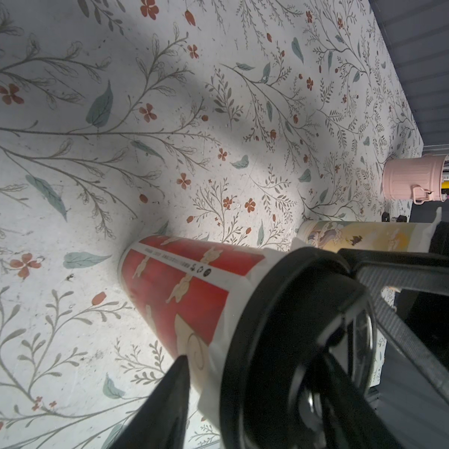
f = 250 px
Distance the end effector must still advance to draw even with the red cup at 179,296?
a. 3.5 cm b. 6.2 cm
a
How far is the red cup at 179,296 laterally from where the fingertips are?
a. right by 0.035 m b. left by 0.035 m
b
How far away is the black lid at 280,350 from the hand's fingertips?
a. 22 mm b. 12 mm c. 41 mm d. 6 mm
a
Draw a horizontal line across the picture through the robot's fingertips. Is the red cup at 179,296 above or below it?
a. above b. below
a
